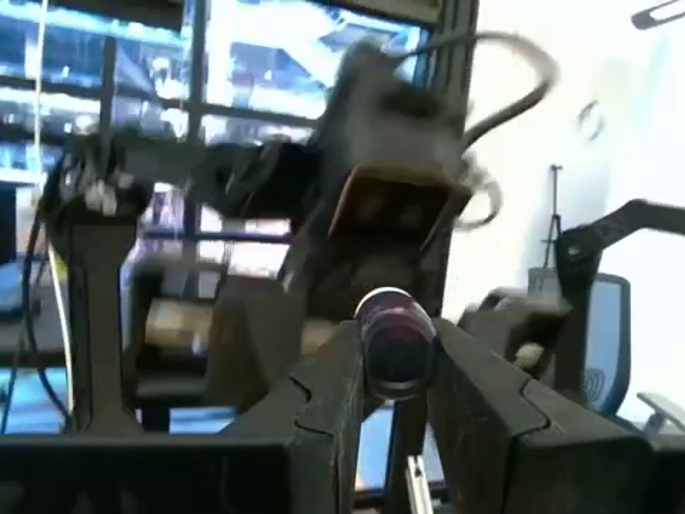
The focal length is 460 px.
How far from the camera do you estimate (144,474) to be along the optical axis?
35 millimetres

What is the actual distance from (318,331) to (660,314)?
2901 millimetres

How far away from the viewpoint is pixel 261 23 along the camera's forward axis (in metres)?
3.138

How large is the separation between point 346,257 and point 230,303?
5.7cm

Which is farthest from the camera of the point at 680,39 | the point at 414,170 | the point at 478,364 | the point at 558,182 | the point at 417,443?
the point at 558,182

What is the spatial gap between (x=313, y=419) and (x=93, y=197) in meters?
0.393

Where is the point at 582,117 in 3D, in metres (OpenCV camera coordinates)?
(1.444, -0.834, 2.724)

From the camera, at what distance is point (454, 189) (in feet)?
0.631

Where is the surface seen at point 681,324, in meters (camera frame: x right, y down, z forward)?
(1.915, 0.383, 2.528)

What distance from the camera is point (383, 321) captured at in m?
0.098

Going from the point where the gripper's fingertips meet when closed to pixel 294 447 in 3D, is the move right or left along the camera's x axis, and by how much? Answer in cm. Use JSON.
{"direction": "left", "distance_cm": 1.7}

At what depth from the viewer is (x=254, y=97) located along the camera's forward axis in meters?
3.182

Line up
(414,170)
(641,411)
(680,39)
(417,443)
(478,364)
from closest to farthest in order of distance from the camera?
(478,364), (414,170), (417,443), (641,411), (680,39)

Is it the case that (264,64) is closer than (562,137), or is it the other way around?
(562,137)

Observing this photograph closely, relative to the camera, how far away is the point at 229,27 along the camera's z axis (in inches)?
121.71

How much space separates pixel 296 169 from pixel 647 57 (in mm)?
3030

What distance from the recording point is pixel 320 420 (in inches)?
2.38

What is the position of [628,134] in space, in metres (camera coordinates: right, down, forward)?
(1.673, -0.713, 2.641)

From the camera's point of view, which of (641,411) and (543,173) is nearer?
(641,411)

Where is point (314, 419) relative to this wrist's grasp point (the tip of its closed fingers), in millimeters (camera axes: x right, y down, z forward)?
(-17, 1, -48)

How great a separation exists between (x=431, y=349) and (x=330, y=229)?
118mm

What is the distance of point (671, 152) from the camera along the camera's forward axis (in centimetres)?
255.2

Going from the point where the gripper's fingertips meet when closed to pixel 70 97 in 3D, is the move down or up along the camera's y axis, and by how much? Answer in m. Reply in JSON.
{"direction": "up", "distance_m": 0.905}

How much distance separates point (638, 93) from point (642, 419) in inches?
71.42

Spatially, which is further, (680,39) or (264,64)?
(264,64)

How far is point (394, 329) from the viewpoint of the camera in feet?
0.319

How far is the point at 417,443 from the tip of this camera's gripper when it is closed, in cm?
52.6
